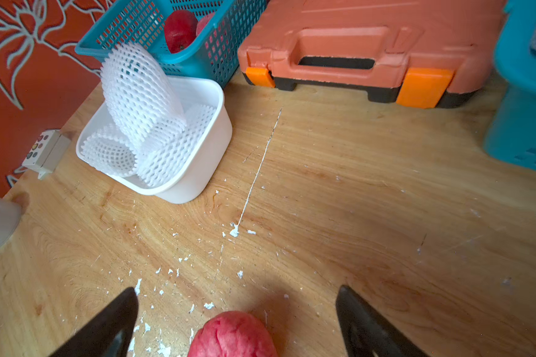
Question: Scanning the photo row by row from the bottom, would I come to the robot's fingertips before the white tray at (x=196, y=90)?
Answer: yes

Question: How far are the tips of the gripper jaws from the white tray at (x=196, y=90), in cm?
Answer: 27.3

